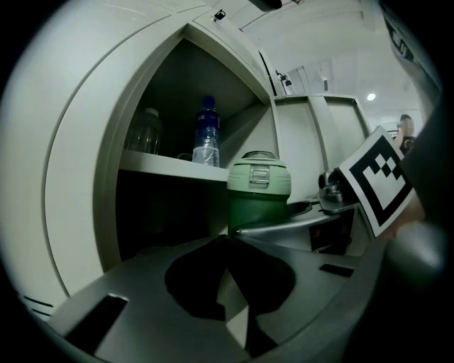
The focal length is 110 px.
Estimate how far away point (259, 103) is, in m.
0.269
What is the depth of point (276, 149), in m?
0.232
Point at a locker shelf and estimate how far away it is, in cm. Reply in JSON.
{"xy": [170, 164], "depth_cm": 10.9}
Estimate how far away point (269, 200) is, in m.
0.108
